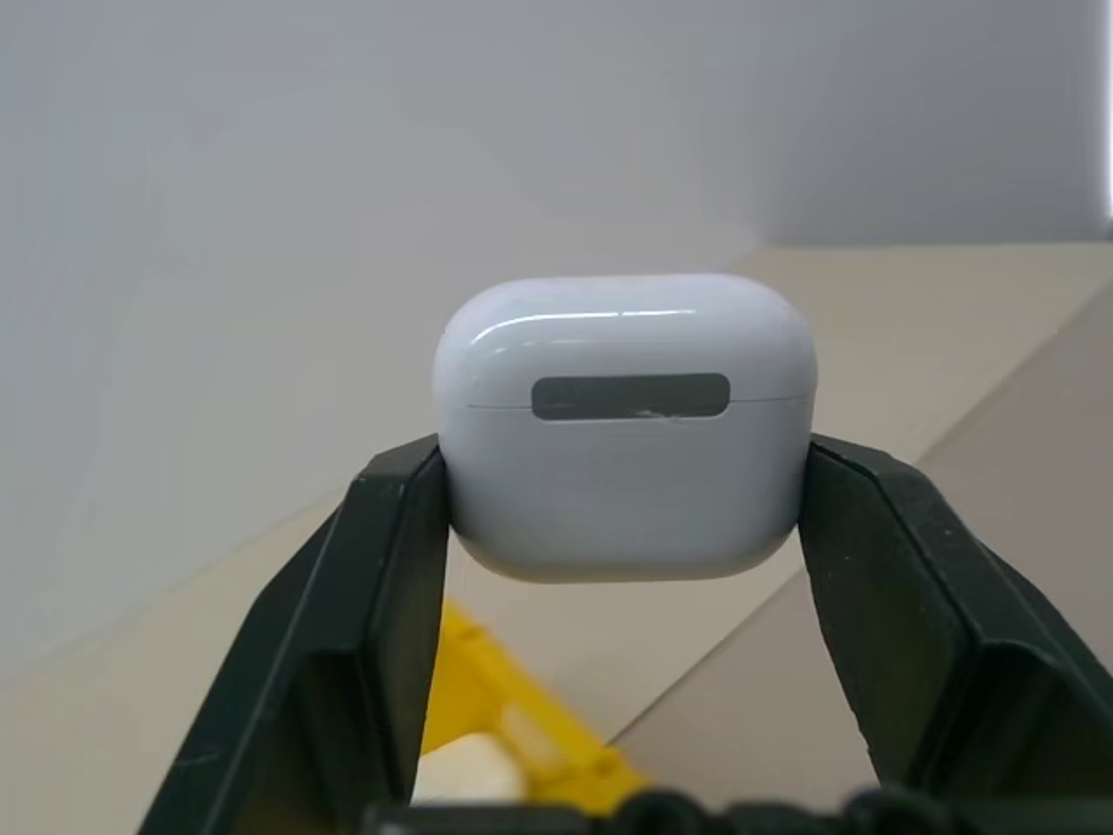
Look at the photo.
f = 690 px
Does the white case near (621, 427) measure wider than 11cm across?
no

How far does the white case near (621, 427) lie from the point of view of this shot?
3.4in

